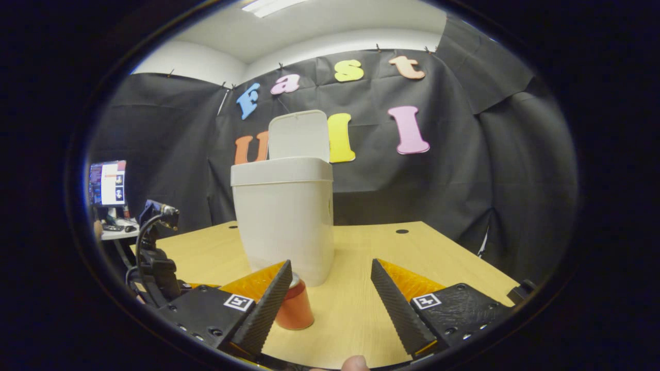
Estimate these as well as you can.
### Please tell me the depth of the spot at pixel (205, 150) as seen from the camera. (Unit: cm)
94.1 cm

### What's the depth to the spot at pixel (463, 184) in cm?
62.1 cm

### Straight-line distance, the spot at pixel (290, 236) to the spot at pixel (210, 256) in cm?
36.3 cm

### Which sits further from the lens, the spot at pixel (368, 175) or the spot at pixel (210, 256)?
the spot at pixel (368, 175)

### Is it the spot at pixel (256, 246) or the spot at pixel (363, 195) that's closer to the camera?
the spot at pixel (256, 246)

### How far do you reckon the spot at pixel (256, 246) is from the spot at pixel (463, 184) in cm?
87.2 cm

